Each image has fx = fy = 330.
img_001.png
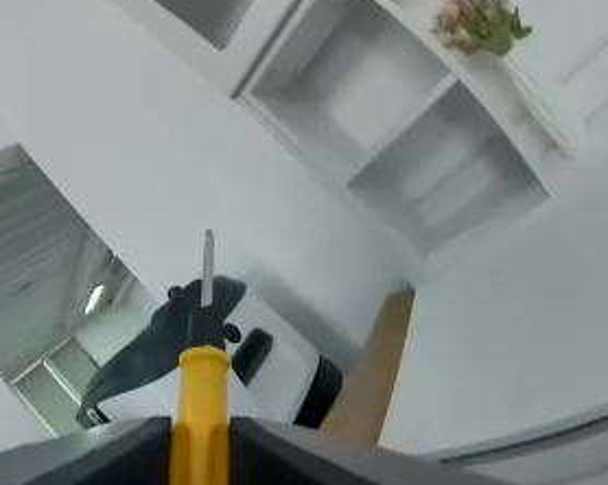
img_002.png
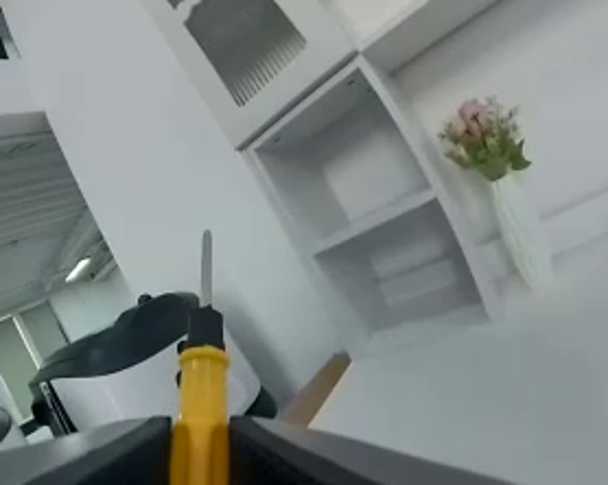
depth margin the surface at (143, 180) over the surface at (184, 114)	0.185 m
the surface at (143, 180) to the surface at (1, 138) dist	1.147 m
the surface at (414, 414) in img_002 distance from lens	0.453 m
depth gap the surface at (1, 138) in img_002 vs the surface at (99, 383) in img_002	0.702 m
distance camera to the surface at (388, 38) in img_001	0.682 m
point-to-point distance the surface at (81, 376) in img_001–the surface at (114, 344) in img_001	0.937 m
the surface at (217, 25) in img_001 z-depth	0.529 m
